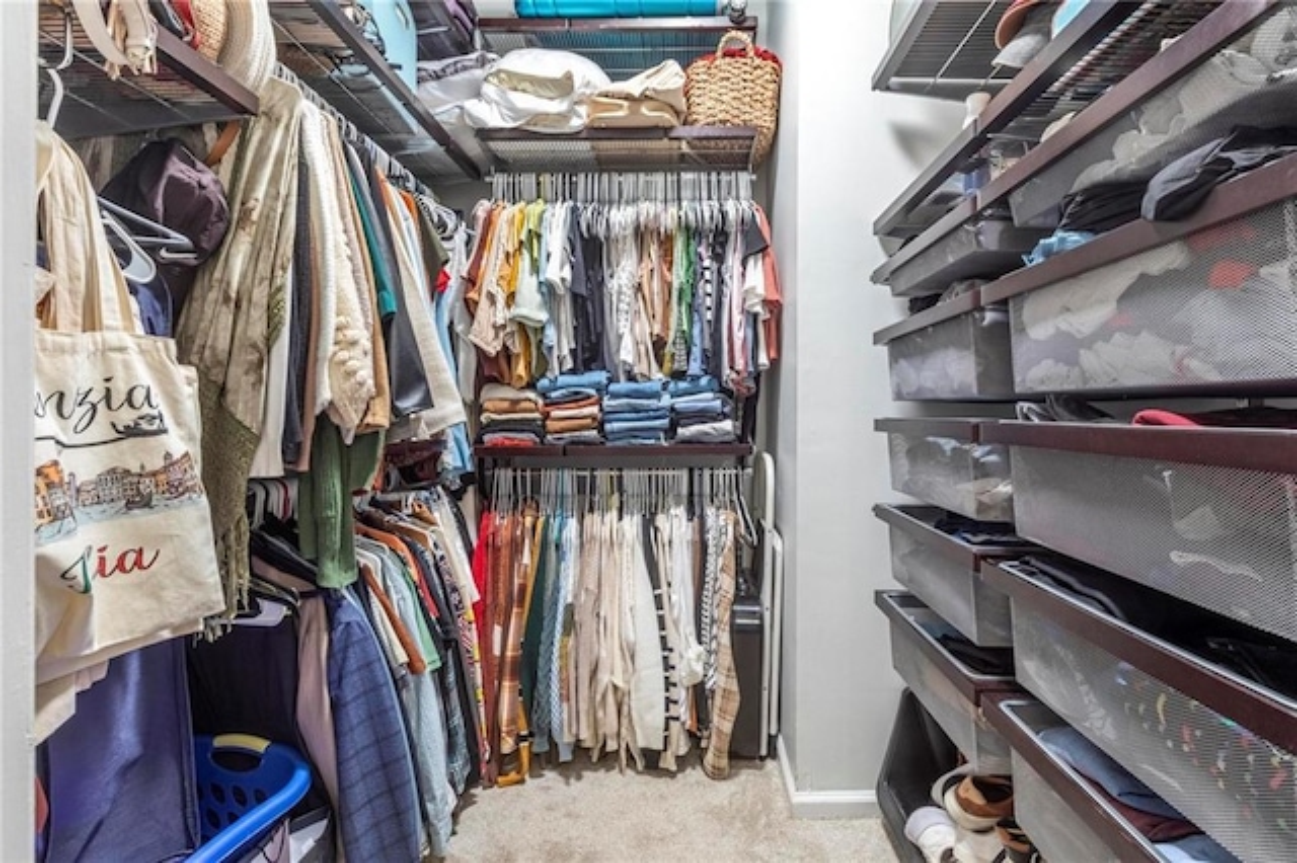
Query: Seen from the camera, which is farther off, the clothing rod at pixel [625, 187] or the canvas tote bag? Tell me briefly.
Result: Looks like the clothing rod.
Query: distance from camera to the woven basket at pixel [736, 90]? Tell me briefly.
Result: About 7.3 feet.
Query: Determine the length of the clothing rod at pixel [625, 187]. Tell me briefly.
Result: Somewhere around 2.6 feet.
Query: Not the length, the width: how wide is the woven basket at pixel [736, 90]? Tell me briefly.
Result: About 1.0 feet.
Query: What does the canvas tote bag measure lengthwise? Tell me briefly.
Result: 2.4 feet end to end.
